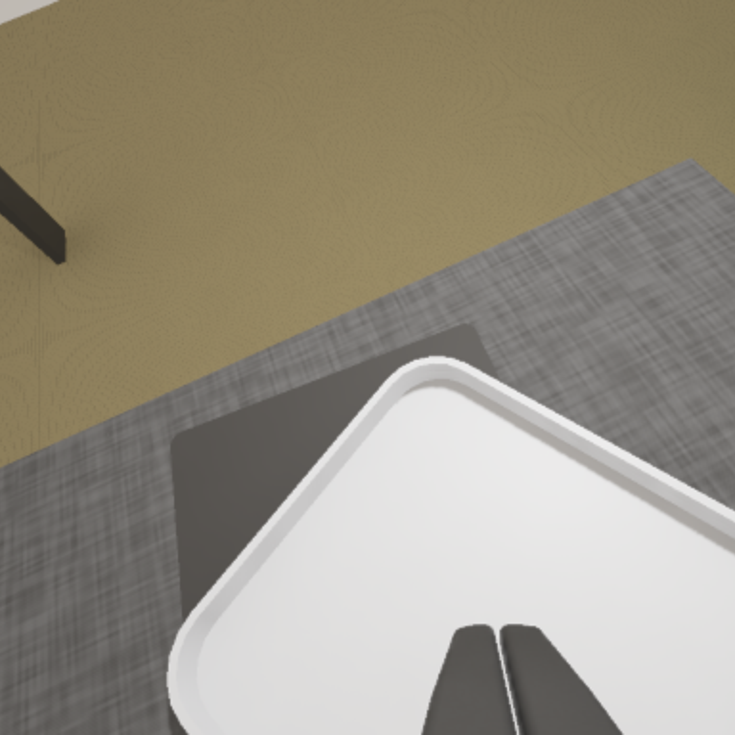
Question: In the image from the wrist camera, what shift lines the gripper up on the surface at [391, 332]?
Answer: Just 0.044 m left and 0.040 m up.

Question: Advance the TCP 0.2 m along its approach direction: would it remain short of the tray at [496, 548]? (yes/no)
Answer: Yes

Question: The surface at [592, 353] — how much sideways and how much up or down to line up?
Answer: The offset is 0.123 m right and 0.025 m up.

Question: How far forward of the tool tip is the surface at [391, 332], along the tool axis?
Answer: 0.400 m forward.

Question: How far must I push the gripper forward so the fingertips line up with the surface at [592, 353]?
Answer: 0.351 m along the approach axis.

